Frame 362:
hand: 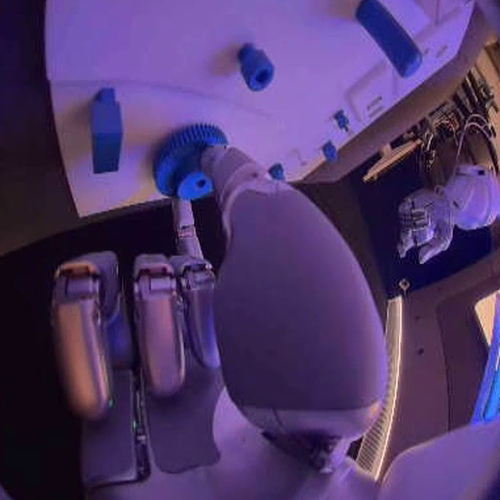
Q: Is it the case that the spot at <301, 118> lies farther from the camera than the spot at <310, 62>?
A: yes
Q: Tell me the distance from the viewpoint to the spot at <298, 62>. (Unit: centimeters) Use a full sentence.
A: In camera coordinates, the spot at <298, 62> has a depth of 8.5 cm.
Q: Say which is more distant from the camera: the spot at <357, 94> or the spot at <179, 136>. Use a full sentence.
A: Of the spot at <357, 94> and the spot at <179, 136>, the more remote from the camera is the spot at <357, 94>.
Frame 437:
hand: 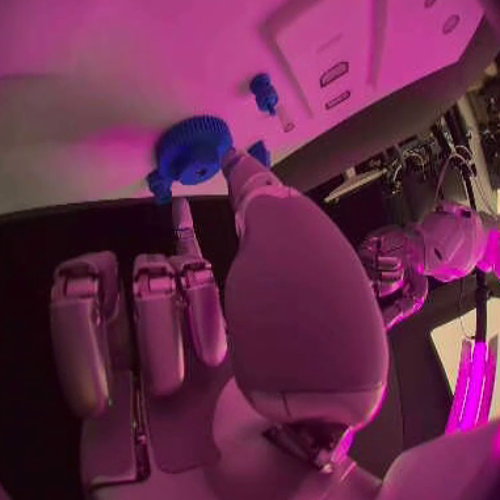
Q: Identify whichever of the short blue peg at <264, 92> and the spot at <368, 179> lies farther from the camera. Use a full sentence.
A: Of the short blue peg at <264, 92> and the spot at <368, 179>, the more distant from the viewpoint is the spot at <368, 179>.
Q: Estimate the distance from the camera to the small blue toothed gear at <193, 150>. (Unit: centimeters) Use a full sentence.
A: The camera is separated from the small blue toothed gear at <193, 150> by 10.8 cm.
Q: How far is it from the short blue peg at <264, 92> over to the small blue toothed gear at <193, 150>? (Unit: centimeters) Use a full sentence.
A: The real-world distance between the short blue peg at <264, 92> and the small blue toothed gear at <193, 150> is approximately 5.6 cm.
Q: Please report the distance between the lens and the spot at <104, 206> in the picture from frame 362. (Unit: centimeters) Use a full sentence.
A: From the lens, the spot at <104, 206> in the picture from frame 362 is about 11.8 cm away.
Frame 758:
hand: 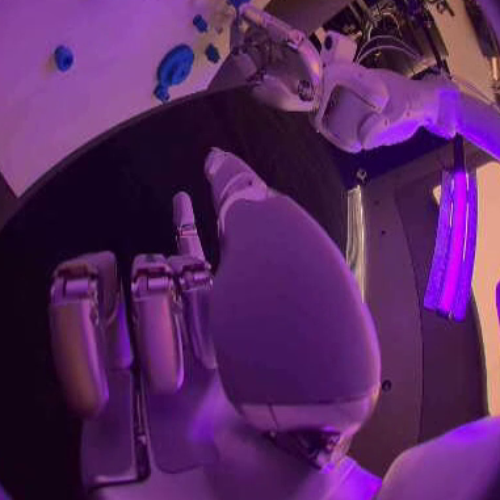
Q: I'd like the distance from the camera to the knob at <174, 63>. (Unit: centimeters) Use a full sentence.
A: The knob at <174, 63> appears at a camera distance of 17.3 cm.
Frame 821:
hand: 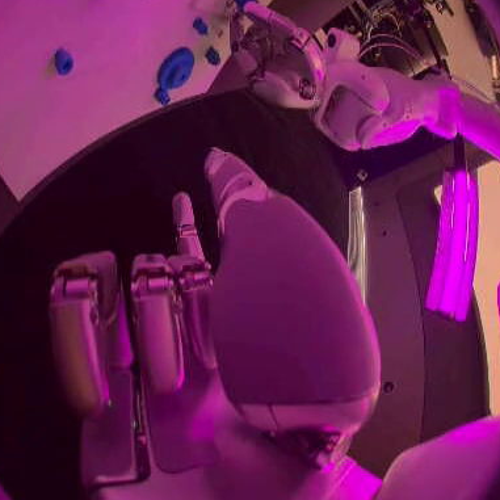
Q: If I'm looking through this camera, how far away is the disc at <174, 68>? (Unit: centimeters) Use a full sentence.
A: From the lens, the disc at <174, 68> is about 17.8 cm away.
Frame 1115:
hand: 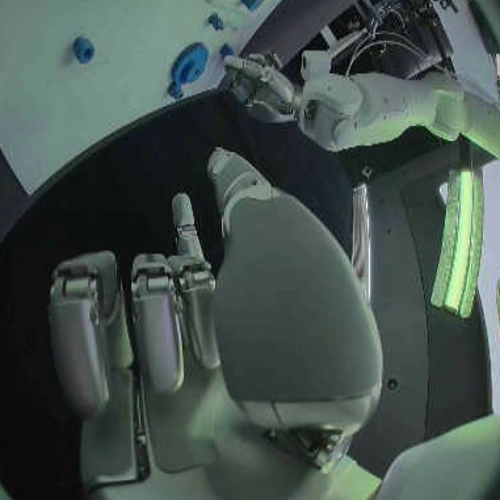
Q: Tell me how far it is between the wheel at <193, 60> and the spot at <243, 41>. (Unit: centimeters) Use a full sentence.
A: The estimated distance from the spot at <243, 41> to the wheel at <193, 60> is 13.8 cm.
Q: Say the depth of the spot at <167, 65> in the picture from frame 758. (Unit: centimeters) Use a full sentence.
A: The depth at the spot at <167, 65> in the picture from frame 758 is 16.7 cm.
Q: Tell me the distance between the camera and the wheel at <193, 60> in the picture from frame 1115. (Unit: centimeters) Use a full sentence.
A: Measured from the camera, the wheel at <193, 60> in the picture from frame 1115 is 18.0 cm away.
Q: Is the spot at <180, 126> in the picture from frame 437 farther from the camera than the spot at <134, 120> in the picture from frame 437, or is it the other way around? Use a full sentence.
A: Ranking the spot at <180, 126> in the picture from frame 437 and the spot at <134, 120> in the picture from frame 437 by depth, the farther comes out as the spot at <180, 126> in the picture from frame 437.
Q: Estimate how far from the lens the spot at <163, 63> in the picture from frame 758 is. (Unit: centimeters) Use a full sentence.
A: The camera sees the spot at <163, 63> in the picture from frame 758 at a depth of 16.5 cm.
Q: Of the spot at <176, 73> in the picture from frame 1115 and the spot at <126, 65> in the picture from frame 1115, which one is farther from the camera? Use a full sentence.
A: Between the spot at <126, 65> in the picture from frame 1115 and the spot at <176, 73> in the picture from frame 1115, the one lying at greater depth is the spot at <176, 73> in the picture from frame 1115.
